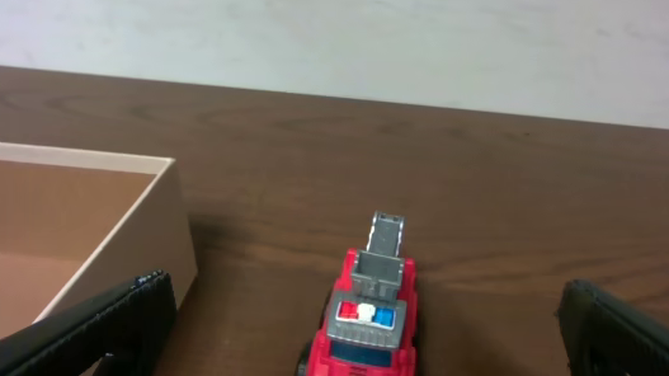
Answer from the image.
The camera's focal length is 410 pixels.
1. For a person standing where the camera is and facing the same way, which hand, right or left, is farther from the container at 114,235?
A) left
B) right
B
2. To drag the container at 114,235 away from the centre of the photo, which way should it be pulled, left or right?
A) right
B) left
B
